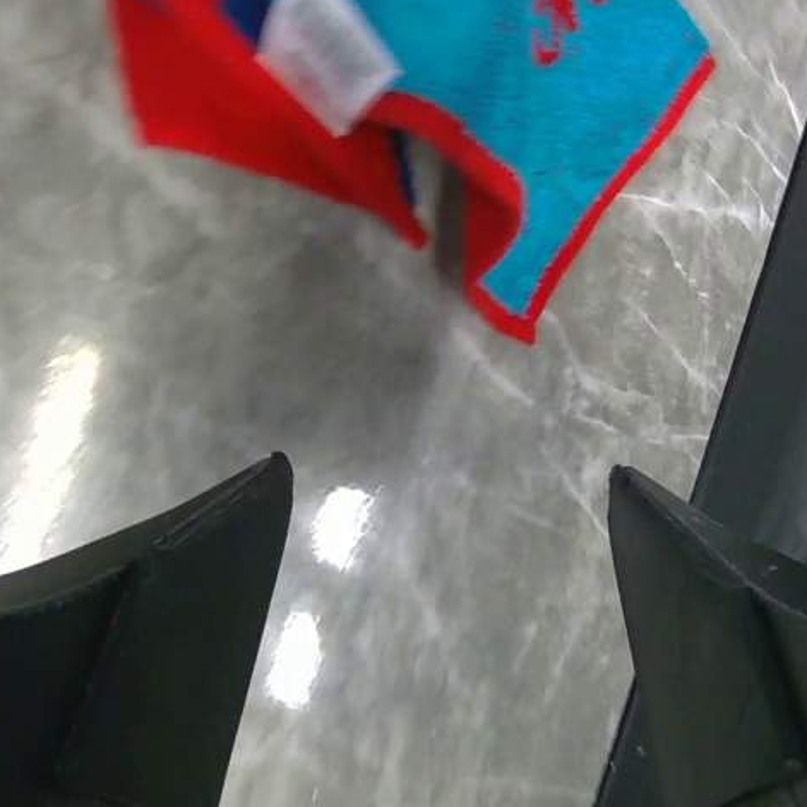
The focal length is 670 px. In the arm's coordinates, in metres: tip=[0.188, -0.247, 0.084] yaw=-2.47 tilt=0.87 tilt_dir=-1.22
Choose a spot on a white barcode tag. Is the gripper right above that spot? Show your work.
White barcode tag: at (322, 48)
Spot straight below the gripper: (375, 436)
Gap right in the image ≈ -0.023 m
Gap up in the image ≈ 0.101 m
Image right, in the arm's axes = (cos(yaw), sin(yaw)) = (cos(-2.47), sin(-2.47)) = (-0.783, -0.622)
Image up, in the arm's axes = (-sin(yaw), cos(yaw)) = (0.622, -0.783)
Move = gap right · image right + gap up · image up = -0.023 · (-0.783, -0.622) + 0.101 · (0.622, -0.783) = (0.081, -0.065) m
Target = tip + move = (0.188, -0.247) + (0.081, -0.065) = (0.269, -0.312) m
Distance to move = √(0.081² + (-0.065)²) = 0.104 m
Lined up (within 0.02 m)? 0.104 ≥ 0.02, so no
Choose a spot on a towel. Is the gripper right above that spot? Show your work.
Towel: at (547, 88)
Spot straight below the gripper: (375, 436)
Gap right in the image ≈ 0.050 m
Gap up in the image ≈ 0.111 m
Image right, in the arm's axes = (cos(yaw), sin(yaw)) = (cos(-2.47), sin(-2.47)) = (-0.783, -0.622)
Image up, in the arm's axes = (-sin(yaw), cos(yaw)) = (0.622, -0.783)
Move = gap right · image right + gap up · image up = 0.050 · (-0.783, -0.622) + 0.111 · (0.622, -0.783) = (0.030, -0.118) m
Target = tip + move = (0.188, -0.247) + (0.030, -0.118) = (0.218, -0.365) m
Distance to move = √(0.030² + (-0.118)²) = 0.122 m
Lined up (within 0.02 m)? 0.122 ≥ 0.02, so no
